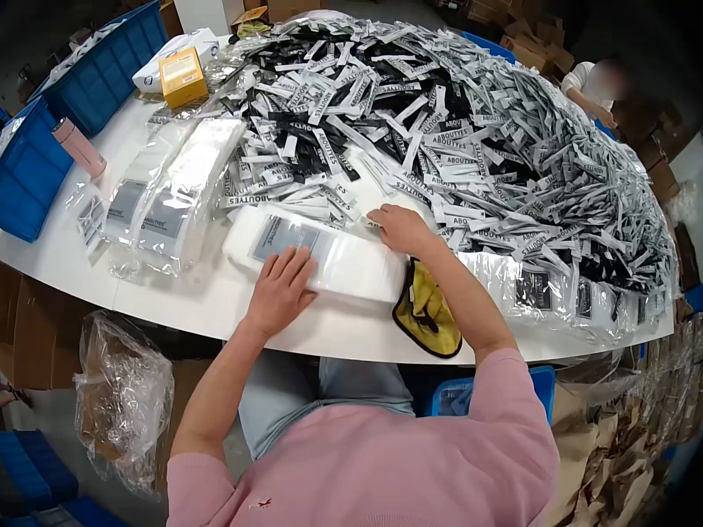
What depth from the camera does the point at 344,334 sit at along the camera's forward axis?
0.459 m

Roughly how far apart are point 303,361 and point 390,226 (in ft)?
1.281

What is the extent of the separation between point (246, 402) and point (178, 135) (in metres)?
0.639

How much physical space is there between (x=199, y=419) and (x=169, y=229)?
32.1 centimetres

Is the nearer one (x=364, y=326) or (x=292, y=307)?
(x=292, y=307)

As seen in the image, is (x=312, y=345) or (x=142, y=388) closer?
(x=312, y=345)

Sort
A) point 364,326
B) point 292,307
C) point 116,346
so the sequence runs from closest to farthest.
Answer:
point 292,307
point 364,326
point 116,346

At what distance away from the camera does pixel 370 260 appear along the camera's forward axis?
45.9 centimetres

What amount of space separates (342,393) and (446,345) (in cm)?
22.9

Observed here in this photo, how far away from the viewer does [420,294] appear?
0.457 metres

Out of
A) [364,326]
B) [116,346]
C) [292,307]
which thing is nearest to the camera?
[292,307]

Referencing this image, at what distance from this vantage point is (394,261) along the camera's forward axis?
0.469 meters

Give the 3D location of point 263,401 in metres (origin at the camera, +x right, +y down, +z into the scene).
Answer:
(-0.187, 0.306, 0.515)

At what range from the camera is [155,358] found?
51.1cm

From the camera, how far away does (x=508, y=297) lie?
1.479 ft

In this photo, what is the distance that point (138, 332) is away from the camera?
1.762 feet

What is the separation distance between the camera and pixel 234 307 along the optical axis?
436mm

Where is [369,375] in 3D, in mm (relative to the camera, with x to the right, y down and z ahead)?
(40, 227, 513)

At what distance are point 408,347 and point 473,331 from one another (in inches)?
5.32

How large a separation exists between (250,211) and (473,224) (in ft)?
1.468

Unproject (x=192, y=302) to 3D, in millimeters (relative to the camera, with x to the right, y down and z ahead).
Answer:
(-294, 74, 435)

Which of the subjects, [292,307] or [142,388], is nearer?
[292,307]

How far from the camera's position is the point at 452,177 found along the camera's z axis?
1.792ft
